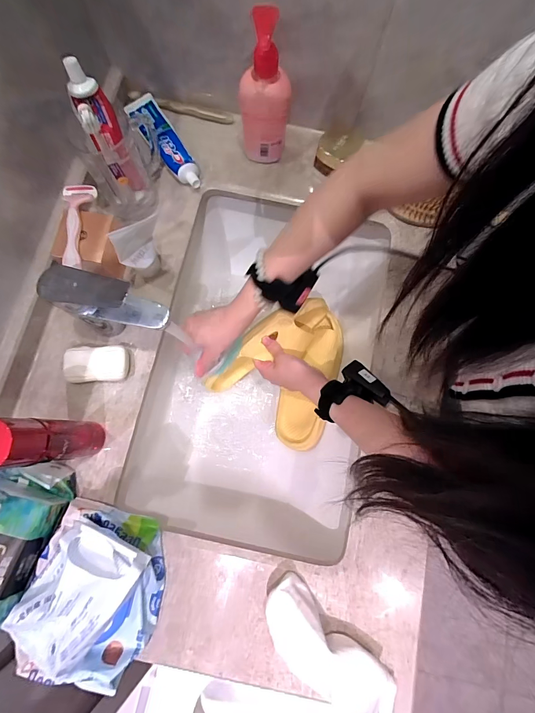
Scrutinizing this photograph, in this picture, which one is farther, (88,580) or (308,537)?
(308,537)

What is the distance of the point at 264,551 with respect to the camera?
0.441m

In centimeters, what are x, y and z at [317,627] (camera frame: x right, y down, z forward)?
(5.6, 30.7, 37.5)

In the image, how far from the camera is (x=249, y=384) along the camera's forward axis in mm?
636

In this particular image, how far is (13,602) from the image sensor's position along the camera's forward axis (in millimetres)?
367

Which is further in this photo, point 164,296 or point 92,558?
point 164,296

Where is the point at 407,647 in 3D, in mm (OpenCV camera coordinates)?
(173, 361, 409)

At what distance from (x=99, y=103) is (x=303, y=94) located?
291 mm

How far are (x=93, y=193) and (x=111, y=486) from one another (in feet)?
1.305

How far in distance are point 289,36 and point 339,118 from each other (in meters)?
0.133

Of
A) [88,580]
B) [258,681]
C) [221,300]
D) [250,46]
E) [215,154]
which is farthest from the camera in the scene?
[221,300]

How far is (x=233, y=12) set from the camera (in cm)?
42.6

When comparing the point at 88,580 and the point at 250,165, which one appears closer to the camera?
the point at 88,580

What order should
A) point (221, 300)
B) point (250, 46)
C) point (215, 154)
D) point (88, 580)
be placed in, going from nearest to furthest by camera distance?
point (88, 580), point (250, 46), point (215, 154), point (221, 300)

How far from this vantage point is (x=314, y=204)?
336 mm

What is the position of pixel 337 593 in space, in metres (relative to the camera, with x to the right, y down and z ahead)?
(0.088, 0.297, 0.415)

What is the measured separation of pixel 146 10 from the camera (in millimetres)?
454

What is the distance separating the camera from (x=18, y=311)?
1.468ft

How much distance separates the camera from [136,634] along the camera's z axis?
0.373 m

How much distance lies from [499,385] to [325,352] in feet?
0.953

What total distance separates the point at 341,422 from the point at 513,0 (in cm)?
50.2

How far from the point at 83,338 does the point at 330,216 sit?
376 millimetres

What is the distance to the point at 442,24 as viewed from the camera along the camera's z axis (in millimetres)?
391
